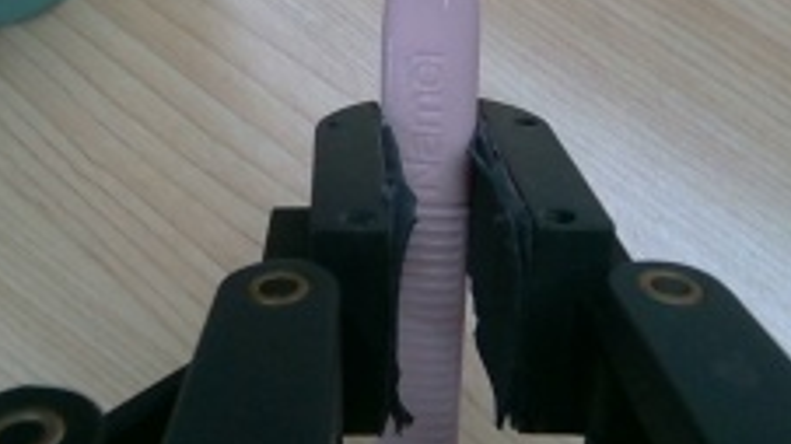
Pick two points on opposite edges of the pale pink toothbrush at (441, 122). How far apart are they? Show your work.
Actual span ≈ 1.2 cm
Endpoints: (384, 121), (475, 123)
Span in the image = √((475 − 384)² + (123 − 121)²) = 91 px
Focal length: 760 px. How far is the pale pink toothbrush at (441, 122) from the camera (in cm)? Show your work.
Depth = focal length × actual span / span in the image = 760 × 1.2 / 91 = 10.0 cm
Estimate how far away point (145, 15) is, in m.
0.23
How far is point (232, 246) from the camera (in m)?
0.20
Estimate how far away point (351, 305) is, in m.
0.08
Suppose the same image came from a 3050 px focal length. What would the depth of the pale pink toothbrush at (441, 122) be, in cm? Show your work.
Depth = focal length × actual span / span in the image = 3050 × 1.2 / 91 = 40.2 cm
